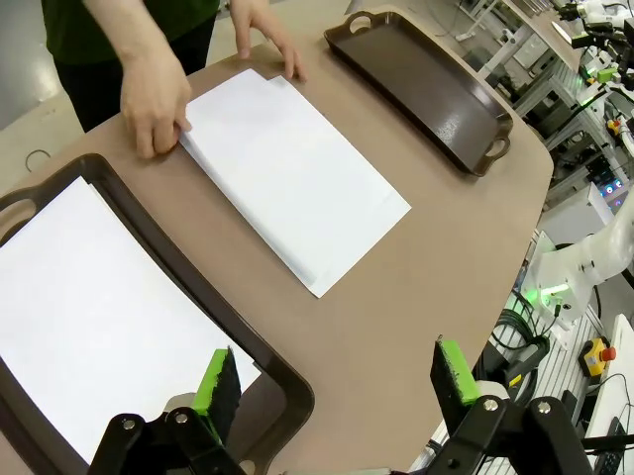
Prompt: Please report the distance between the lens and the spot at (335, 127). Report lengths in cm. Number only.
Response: 52.4

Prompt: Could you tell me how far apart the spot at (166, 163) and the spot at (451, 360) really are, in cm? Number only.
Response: 40.2

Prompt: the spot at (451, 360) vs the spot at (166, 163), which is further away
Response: spot at (166, 163)

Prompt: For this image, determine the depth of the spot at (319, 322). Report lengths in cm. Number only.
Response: 40.9

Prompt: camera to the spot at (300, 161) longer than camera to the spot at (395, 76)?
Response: no

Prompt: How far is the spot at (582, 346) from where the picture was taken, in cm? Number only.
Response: 79.2

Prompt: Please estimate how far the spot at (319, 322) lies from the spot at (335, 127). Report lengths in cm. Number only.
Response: 29.7

